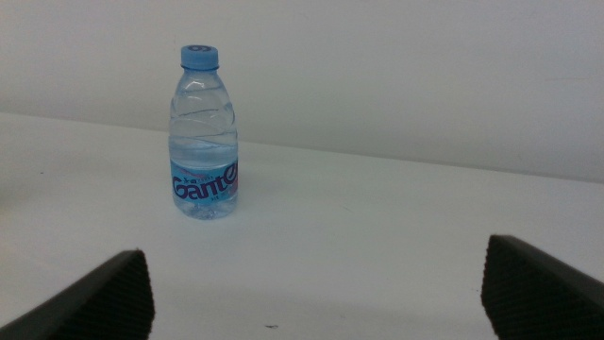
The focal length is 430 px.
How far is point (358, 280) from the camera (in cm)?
38.3
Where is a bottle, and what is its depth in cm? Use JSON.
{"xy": [202, 113], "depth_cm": 38.1}
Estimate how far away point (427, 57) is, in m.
0.577
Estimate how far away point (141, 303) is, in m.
0.117
